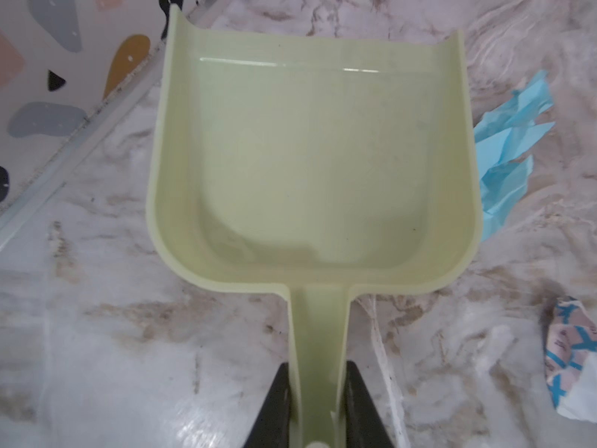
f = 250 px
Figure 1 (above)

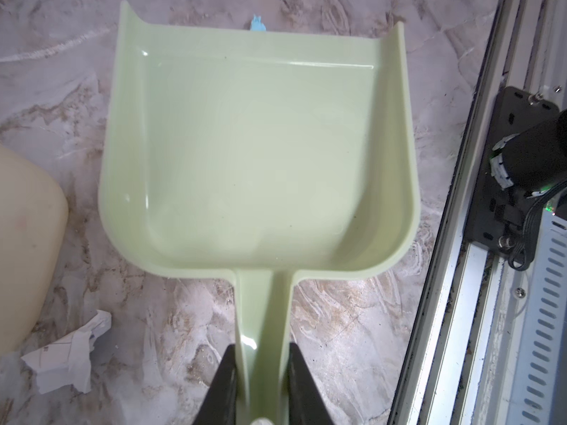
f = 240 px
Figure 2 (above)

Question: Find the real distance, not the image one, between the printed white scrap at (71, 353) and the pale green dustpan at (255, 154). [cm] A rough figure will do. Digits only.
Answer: 23

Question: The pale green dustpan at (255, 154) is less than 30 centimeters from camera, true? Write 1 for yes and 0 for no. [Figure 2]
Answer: 1

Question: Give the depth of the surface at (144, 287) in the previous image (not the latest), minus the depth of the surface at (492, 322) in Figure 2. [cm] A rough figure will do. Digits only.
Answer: -13

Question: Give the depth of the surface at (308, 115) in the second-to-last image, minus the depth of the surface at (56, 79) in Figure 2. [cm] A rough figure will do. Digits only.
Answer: -15

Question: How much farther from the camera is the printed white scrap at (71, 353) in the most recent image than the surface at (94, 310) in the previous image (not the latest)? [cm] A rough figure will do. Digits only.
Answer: 4

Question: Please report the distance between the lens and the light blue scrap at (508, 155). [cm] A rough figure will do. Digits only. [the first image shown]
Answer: 14

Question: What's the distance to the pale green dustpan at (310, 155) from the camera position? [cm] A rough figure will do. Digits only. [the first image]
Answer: 12

